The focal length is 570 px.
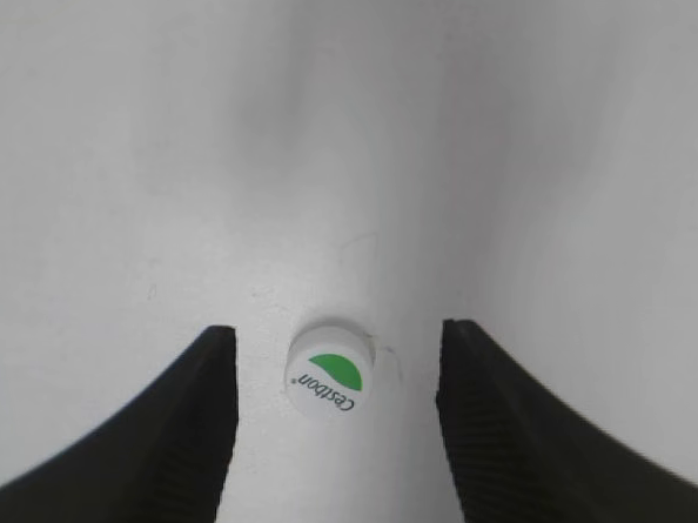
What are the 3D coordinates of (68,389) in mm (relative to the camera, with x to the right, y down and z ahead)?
(-105, 48, 220)

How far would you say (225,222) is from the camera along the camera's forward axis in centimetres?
20.1

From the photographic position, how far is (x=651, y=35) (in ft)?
0.597

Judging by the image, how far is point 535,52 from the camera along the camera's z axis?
18.4 cm

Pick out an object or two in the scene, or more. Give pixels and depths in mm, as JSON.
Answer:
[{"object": "cap", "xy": [329, 371], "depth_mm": 201}]

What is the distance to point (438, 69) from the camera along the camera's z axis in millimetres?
185

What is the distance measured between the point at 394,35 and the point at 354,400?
123 mm

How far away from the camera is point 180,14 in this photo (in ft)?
0.591

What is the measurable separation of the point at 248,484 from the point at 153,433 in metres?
0.168

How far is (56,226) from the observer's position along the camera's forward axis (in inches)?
7.90

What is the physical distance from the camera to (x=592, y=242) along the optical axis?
203 mm

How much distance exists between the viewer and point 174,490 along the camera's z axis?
3.15 inches

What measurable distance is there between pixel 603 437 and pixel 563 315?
139 mm

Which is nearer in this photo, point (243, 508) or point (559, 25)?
point (559, 25)

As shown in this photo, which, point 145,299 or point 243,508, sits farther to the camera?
point 243,508

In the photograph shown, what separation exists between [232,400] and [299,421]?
11.7 centimetres

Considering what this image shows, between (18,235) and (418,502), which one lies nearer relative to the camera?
(18,235)

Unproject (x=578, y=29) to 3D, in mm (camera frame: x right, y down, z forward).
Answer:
(72, -73, 182)
